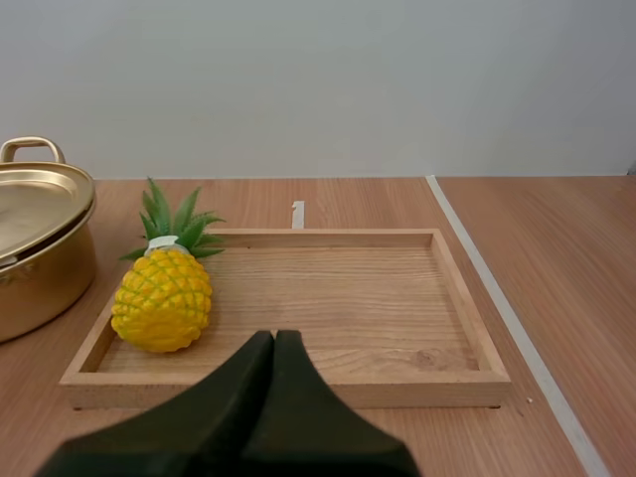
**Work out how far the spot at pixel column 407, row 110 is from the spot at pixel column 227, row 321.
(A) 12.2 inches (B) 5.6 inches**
(A)

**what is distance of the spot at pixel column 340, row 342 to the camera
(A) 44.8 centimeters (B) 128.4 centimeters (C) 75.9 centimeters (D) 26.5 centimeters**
(D)

